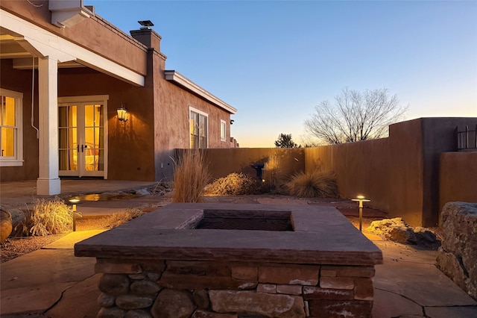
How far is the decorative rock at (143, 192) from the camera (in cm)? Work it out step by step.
Edge pixels: (135, 193), (150, 191)
Actual size ≈ 31.3 cm
Size in pixels = √((150 - 135)² + (193 - 191)²) = 15 px
Focal length ≈ 340 px
Distance = focal length × actual size / size in pixels = 340 × 31.3 / 15 = 709.5 cm
